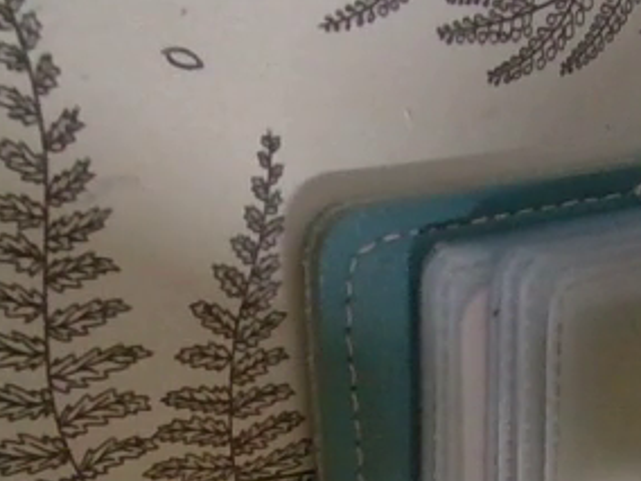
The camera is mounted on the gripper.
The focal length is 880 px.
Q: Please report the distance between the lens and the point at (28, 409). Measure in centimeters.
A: About 7.3 cm.
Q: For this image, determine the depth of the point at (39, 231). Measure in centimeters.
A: It's roughly 7.1 cm from the lens.
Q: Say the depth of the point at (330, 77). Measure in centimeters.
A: Somewhere near 8.1 cm.
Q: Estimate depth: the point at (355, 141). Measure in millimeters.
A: Somewhere near 83 mm.
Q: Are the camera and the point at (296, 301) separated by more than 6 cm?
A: Yep.
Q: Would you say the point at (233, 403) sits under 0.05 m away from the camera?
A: Nope.
